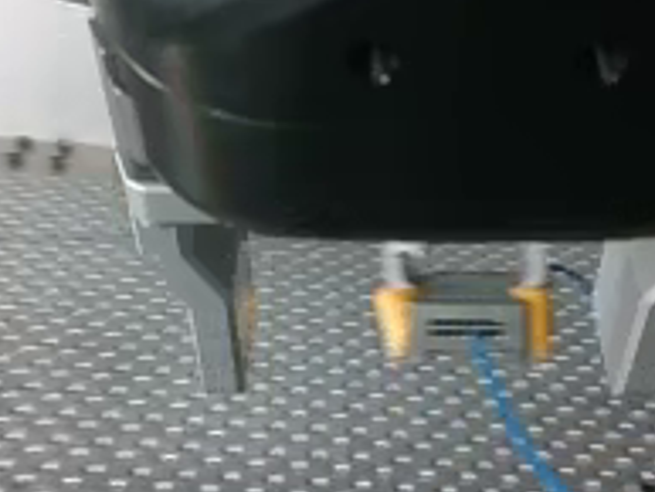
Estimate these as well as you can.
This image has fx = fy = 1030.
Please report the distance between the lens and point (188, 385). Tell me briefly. Point (188, 385) has a depth from the camera of 20.5 inches.
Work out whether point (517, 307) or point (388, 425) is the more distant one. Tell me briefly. Between point (517, 307) and point (388, 425), the one lying at greater depth is point (388, 425).
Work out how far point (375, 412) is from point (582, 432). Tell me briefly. The 3D distance between point (375, 412) and point (582, 432) comes to 4.2 inches.
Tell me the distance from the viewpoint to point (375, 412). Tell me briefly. The distance between the lens and point (375, 412) is 20.3 inches.
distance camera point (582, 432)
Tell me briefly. In camera coordinates, point (582, 432) has a depth of 20.3 inches.
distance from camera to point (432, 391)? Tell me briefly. Relative to the camera, point (432, 391) sits at a depth of 21.1 inches.
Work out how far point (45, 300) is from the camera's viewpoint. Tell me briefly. From the lens, point (45, 300) is about 22.9 inches away.
